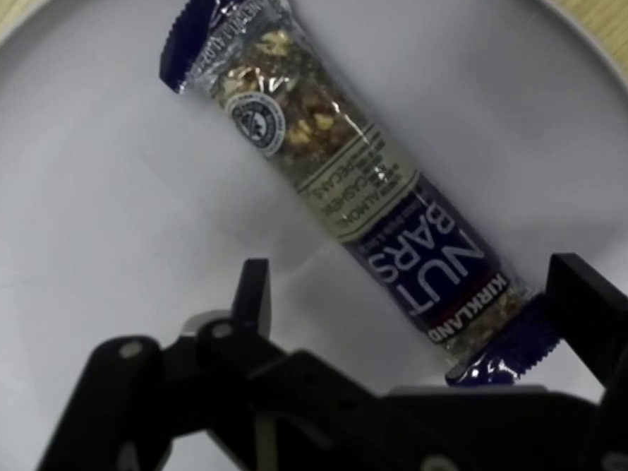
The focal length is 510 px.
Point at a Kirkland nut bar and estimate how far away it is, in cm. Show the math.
Location: (239, 54)
Edge pixels: (189, 1), (534, 364)
Apparent size = √((534 − 189)² + (364 − 1)²) = 501 px
Physical size ≈ 16.0 cm
Distance = focal length × physical size / apparent size = 510 × 16.0 / 501 = 16.3 cm
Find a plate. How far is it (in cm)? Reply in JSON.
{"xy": [98, 205], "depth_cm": 17.9}
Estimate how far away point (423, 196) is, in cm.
15.9
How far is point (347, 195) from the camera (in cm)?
15.6
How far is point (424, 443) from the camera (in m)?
0.073
